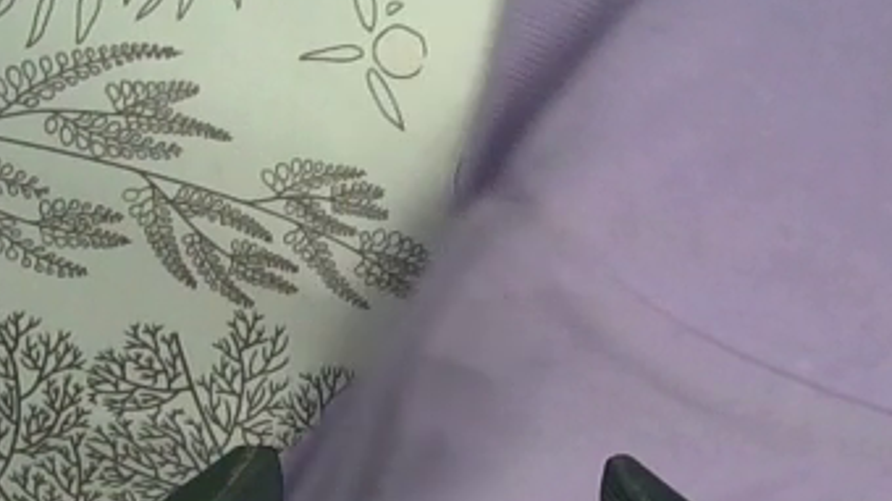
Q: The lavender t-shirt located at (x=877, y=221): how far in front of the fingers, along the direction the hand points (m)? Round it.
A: 0.06 m
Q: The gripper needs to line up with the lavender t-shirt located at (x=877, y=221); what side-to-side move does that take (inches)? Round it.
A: Right 3 in
